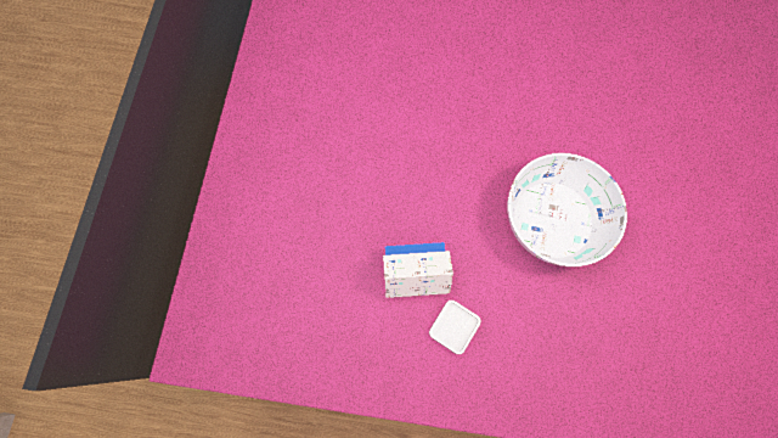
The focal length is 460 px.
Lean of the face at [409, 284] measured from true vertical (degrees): 22
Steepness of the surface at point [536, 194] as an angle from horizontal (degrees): 1
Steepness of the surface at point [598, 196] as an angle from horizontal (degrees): 68
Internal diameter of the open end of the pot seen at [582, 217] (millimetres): 205
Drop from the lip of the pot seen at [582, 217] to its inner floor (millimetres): 77
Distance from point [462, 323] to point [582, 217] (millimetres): 318
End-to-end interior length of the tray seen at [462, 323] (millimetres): 71
